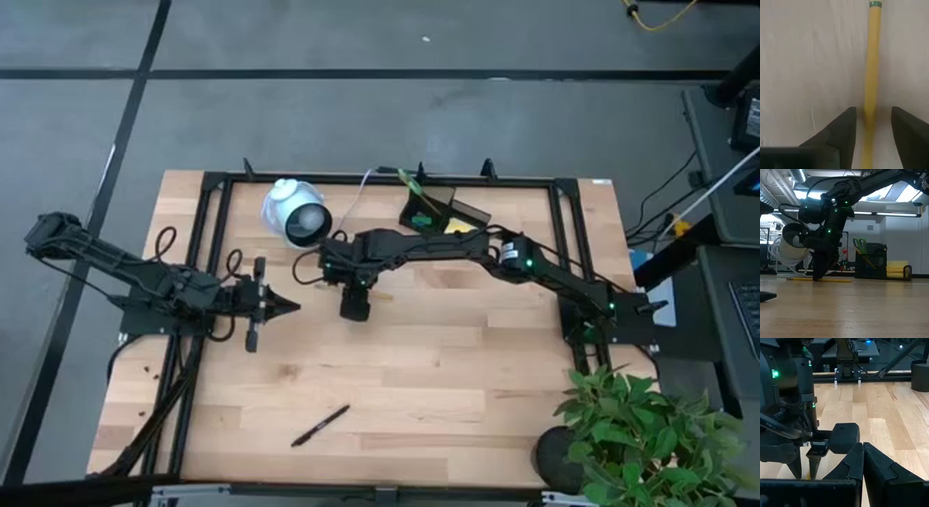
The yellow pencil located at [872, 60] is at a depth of 91 mm.
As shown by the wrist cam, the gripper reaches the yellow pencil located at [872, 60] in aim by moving up.
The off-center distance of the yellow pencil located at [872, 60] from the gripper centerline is 3 mm to the left.
